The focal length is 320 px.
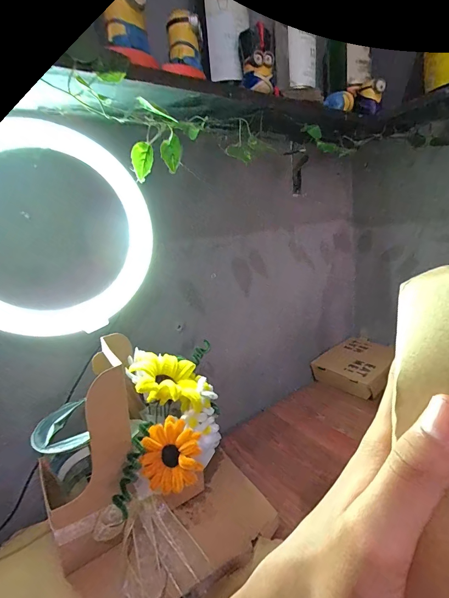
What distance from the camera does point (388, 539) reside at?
112 mm

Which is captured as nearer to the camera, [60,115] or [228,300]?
[60,115]

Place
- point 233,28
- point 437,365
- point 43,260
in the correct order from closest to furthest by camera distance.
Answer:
1. point 437,365
2. point 43,260
3. point 233,28

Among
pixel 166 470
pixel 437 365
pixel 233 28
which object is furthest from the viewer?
pixel 233 28

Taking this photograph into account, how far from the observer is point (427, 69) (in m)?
0.553

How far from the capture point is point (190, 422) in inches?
15.49

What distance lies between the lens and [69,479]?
402mm

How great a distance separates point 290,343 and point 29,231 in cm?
56.7

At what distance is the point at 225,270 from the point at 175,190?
17.6cm

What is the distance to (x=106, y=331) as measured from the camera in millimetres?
458

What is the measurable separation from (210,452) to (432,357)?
14.44 inches

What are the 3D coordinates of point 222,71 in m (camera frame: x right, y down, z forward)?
(-0.003, -0.345, 0.486)

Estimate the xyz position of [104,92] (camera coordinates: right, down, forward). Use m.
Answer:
(-0.125, -0.215, 0.335)

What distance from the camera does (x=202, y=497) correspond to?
44.8 centimetres

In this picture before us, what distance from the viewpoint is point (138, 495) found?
38.0 centimetres

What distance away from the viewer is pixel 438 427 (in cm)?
11.4

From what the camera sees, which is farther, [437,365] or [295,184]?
[295,184]

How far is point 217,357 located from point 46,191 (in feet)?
1.361

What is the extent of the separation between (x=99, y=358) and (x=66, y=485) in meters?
0.161

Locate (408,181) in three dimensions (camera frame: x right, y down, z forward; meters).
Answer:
(0.405, -0.258, 0.706)

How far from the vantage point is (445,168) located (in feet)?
2.135

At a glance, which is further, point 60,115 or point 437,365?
point 60,115

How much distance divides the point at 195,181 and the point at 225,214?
8.6 centimetres
